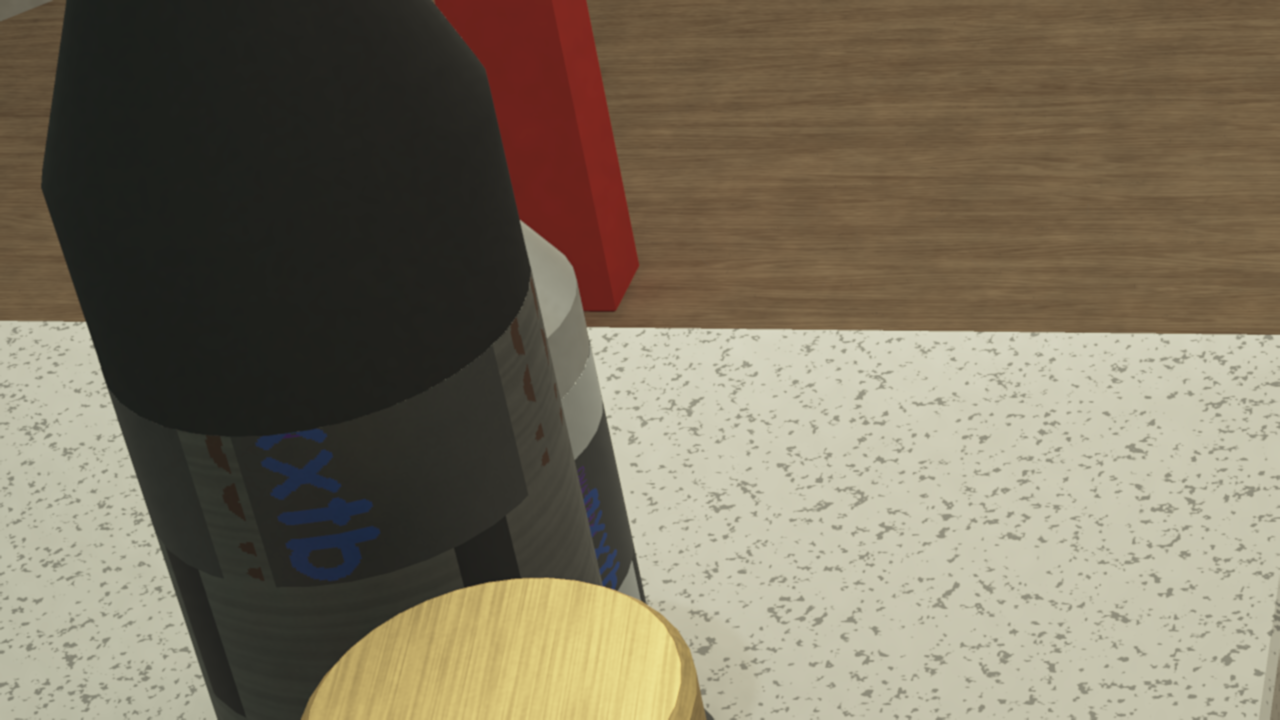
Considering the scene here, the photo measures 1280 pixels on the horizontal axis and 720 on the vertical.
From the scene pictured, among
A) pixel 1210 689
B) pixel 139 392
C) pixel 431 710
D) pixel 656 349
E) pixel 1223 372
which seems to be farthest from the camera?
pixel 656 349

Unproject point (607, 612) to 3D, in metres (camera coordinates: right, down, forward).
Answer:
(-0.005, 0.037, 0.402)

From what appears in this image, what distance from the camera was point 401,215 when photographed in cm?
42.9

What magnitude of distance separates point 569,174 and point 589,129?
42 millimetres

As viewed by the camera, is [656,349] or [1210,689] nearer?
[1210,689]

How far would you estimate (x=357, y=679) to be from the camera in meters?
0.40

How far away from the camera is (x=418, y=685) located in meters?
0.40

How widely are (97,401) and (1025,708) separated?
0.29 meters

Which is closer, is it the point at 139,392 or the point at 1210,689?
the point at 139,392

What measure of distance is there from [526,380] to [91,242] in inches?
3.07

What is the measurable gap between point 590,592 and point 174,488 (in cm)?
8.8

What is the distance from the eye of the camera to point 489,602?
16.09 inches

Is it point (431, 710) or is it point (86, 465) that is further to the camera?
point (86, 465)

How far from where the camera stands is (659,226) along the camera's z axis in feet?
8.22

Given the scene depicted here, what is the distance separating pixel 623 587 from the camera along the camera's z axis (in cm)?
58.2

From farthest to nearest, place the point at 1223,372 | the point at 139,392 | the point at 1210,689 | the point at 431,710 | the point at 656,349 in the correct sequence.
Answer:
the point at 656,349
the point at 1223,372
the point at 1210,689
the point at 139,392
the point at 431,710

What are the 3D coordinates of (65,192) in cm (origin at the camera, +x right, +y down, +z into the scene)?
(-9.2, -2.7, 43.5)

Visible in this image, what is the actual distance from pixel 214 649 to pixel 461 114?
11.0 cm

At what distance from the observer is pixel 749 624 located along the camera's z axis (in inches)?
24.42

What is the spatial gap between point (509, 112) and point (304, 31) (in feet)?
6.20

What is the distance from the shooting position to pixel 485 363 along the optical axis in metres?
0.45

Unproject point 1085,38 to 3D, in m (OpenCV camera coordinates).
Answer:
(0.437, -0.315, 2.672)

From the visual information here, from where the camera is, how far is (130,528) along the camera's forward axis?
69.6 centimetres
